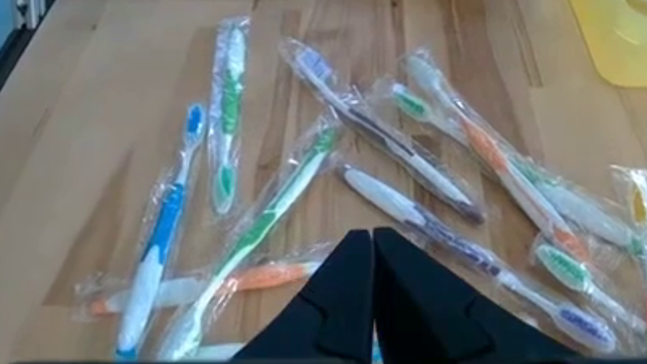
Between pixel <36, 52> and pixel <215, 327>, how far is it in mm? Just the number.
289

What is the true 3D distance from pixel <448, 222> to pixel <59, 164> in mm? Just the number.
258

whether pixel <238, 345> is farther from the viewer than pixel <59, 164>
no

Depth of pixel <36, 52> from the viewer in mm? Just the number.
422

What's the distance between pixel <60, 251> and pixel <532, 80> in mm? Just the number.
339

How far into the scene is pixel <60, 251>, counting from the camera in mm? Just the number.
314

